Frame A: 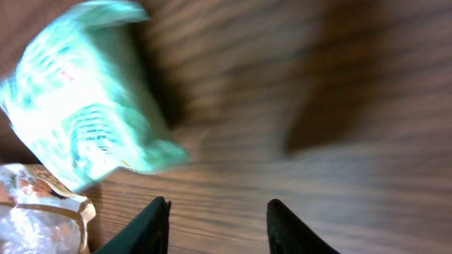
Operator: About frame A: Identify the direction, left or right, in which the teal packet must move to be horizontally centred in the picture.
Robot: Right.
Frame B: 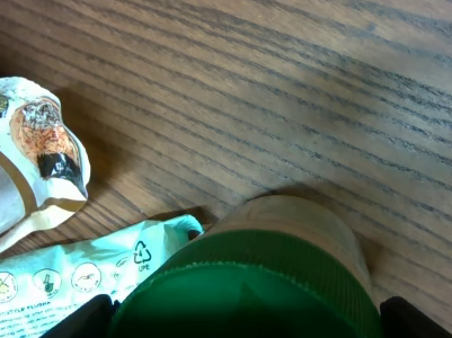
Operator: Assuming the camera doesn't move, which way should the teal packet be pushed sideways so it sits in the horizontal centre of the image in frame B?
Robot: Right.
